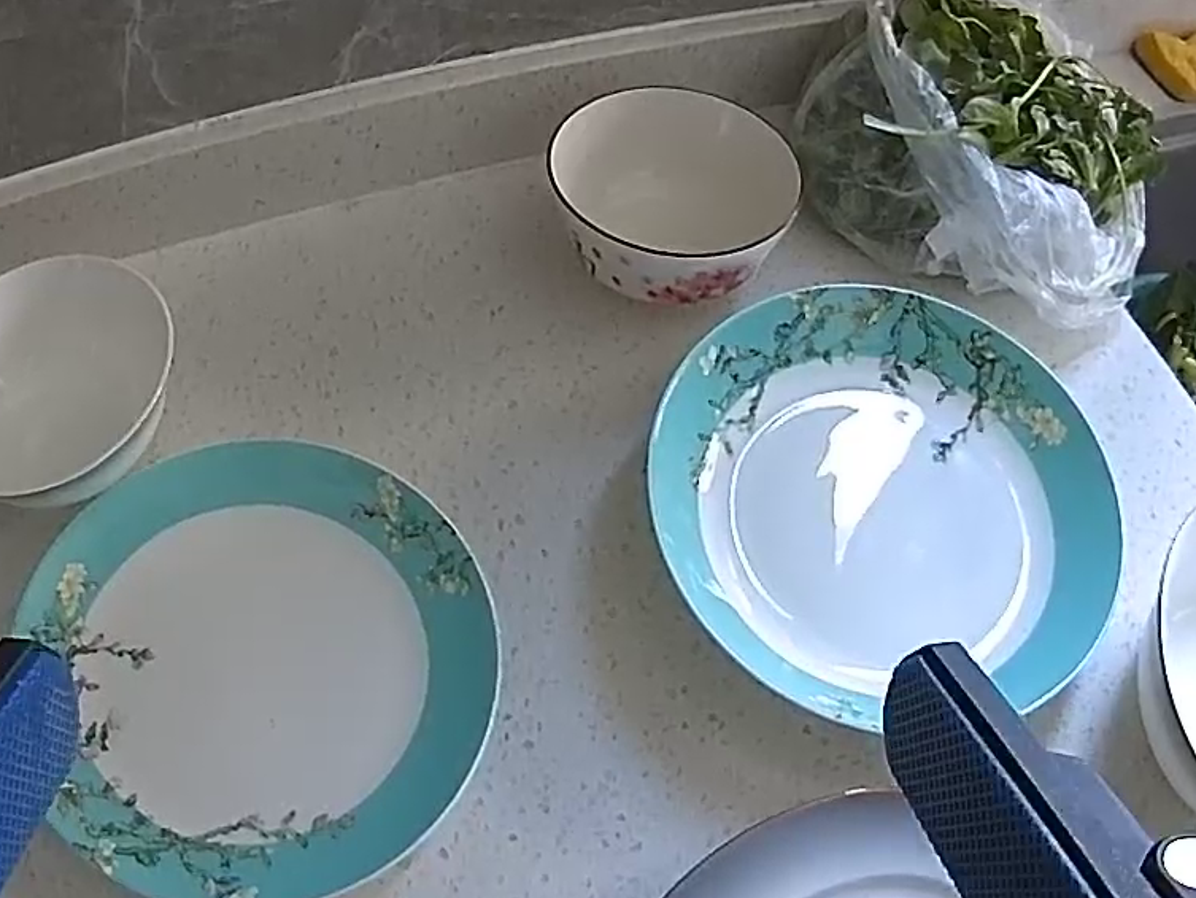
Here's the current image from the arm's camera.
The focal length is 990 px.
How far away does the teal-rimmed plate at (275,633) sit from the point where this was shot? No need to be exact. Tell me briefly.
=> Somewhere near 35 cm.
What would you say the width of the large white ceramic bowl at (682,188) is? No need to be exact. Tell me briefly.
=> Best guess: 11 cm.
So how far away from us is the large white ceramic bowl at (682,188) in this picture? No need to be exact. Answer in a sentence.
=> That's 45 cm.
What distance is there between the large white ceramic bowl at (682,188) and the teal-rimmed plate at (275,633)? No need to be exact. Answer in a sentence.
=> It's about 27 cm.
